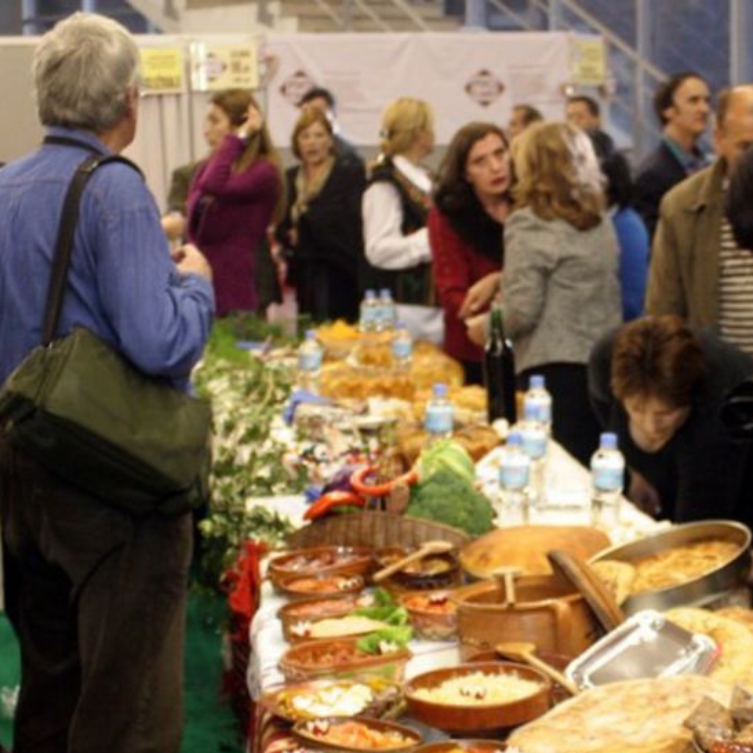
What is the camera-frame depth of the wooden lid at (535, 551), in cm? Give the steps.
Opposite edges: (458, 556), (610, 541)
True span parallel to the image plane ≈ 26.4 cm
Apparent span = √((610 - 458)² + (556 - 541)²) = 153 px
Focal length ≈ 1770 px
Depth = focal length · true span / apparent span = 1770 · 26.4 / 153 = 305.4 cm
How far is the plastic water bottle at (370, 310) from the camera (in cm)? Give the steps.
Opposite edges: (370, 288), (367, 331)
True span parallel to the image plane ≈ 14.9 cm
Apparent span = √((370 - 367)² + (331 - 288)²) = 43 px
Depth = focal length · true span / apparent span = 1770 · 14.9 / 43 = 613.3 cm
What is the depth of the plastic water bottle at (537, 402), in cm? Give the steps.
Opposite edges: (537, 374), (537, 425)
True span parallel to the image plane ≈ 12.4 cm
Apparent span = 425 - 374 = 51 px
Depth = focal length · true span / apparent span = 1770 · 12.4 / 51 = 430.4 cm
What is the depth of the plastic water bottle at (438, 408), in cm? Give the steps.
Opposite edges: (438, 383), (437, 439)
True span parallel to the image plane ≈ 13.3 cm
Apparent span = √((438 - 437)² + (439 - 383)²) = 56 px
Depth = focal length · true span / apparent span = 1770 · 13.3 / 56 = 420.4 cm
